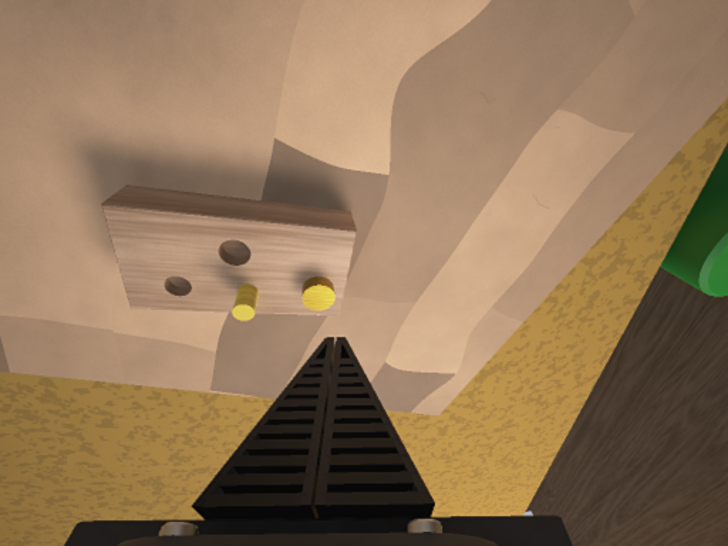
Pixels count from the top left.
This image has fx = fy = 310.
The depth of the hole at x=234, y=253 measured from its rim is 0.8cm.
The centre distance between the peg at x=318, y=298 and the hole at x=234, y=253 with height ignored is 4.3cm.
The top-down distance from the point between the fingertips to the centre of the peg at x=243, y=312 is 4.4cm.
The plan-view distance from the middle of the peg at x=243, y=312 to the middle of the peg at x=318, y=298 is 3.4cm.
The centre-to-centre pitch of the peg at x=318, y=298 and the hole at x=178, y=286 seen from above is 6.5cm.
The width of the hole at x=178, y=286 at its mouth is 1.2cm.
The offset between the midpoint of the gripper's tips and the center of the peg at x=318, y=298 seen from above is 2.5cm.
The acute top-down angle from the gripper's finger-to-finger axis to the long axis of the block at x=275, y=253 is 13°.
